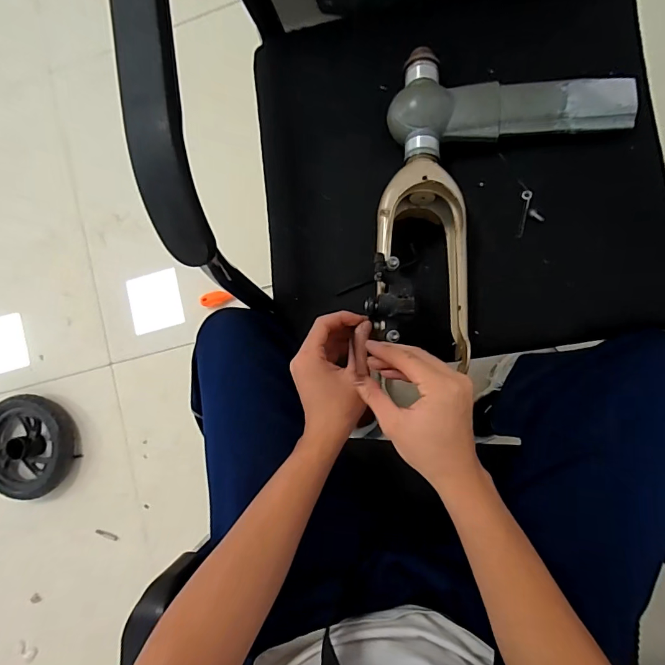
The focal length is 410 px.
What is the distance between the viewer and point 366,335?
424mm

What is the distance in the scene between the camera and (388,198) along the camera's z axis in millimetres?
456

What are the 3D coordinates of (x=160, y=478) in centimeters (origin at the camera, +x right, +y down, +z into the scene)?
(-45.1, 39.4, 111.2)

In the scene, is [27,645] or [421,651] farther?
[27,645]

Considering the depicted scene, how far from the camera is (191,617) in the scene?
0.301 meters

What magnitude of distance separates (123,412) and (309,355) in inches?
35.74

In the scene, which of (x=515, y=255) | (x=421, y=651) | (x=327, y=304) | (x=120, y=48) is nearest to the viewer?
(x=421, y=651)

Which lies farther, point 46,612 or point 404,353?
point 46,612

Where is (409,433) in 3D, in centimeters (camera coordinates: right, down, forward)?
(6.5, 8.4, 33.0)

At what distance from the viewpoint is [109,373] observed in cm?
113.7

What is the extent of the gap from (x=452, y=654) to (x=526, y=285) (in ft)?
1.272

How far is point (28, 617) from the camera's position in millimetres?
1123

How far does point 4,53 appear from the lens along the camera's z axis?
156.0cm

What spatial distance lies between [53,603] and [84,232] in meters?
1.010

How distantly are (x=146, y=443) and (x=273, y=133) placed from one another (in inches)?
34.31

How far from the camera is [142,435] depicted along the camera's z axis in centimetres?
111.4

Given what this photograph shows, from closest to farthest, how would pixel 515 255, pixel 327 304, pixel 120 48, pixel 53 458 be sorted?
pixel 120 48 → pixel 515 255 → pixel 327 304 → pixel 53 458

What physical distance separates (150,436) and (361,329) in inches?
35.63

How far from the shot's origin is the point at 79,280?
1.174m

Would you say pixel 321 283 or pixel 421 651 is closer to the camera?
pixel 421 651

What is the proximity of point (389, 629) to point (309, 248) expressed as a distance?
17.00 inches

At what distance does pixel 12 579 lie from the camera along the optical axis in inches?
44.55

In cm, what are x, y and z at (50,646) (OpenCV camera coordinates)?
(-75.0, 84.9, 111.4)
